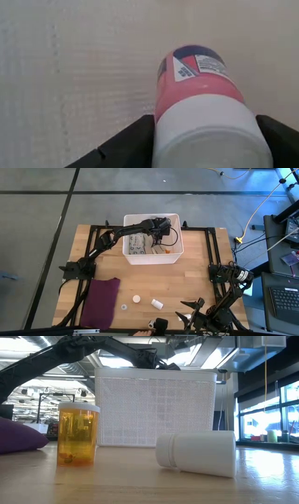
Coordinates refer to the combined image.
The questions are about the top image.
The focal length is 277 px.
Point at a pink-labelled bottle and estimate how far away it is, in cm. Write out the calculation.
Location: (200, 117)
Opposite edges: (155, 127), (261, 132)
Span in the image = √((261 − 155)² + (132 − 127)²) = 106 px
Actual span ≈ 3.4 cm
Depth = focal length × actual span / span in the image = 277 × 3.4 / 106 = 8.9 cm
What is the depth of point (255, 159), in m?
0.083
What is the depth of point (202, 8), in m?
0.186
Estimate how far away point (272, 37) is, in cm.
16.6
